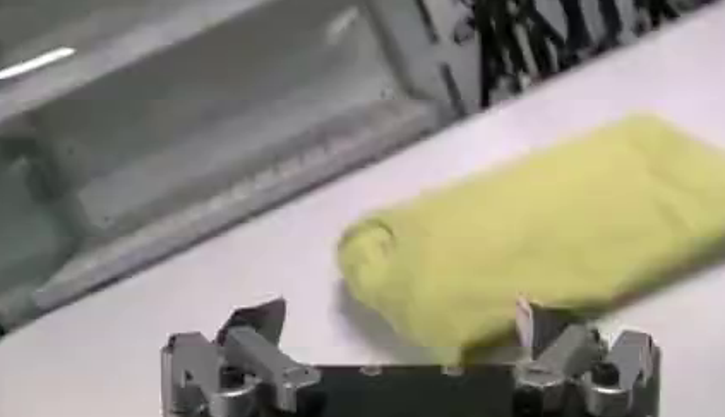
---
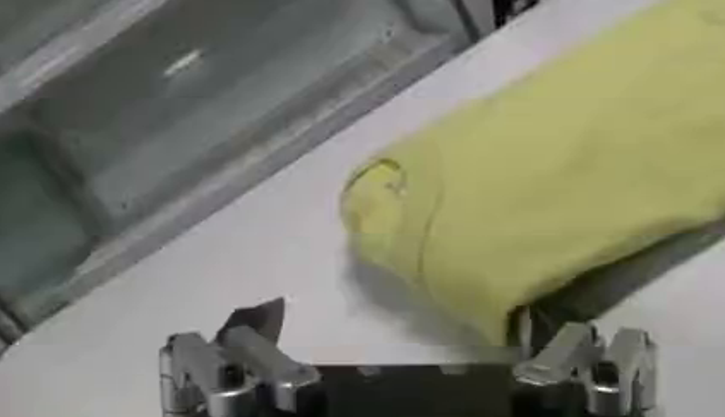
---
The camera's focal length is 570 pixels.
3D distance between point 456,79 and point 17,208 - 1.13 m
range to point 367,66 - 1.25 m
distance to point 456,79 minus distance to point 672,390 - 0.38 m
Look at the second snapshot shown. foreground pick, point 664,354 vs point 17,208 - Point 664,354
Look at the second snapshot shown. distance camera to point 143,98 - 1.38 m
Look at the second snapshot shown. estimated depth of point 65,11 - 1.32 m
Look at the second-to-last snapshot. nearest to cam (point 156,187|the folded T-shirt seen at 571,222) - The folded T-shirt seen at 571,222
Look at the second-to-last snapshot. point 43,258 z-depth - 1.26 m
